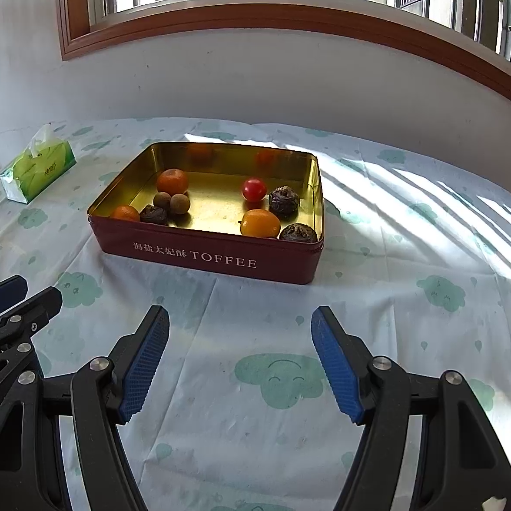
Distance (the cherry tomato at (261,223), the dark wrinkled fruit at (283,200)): 6 centimetres
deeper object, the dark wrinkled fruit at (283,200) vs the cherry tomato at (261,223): the dark wrinkled fruit
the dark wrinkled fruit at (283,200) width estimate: 4 centimetres
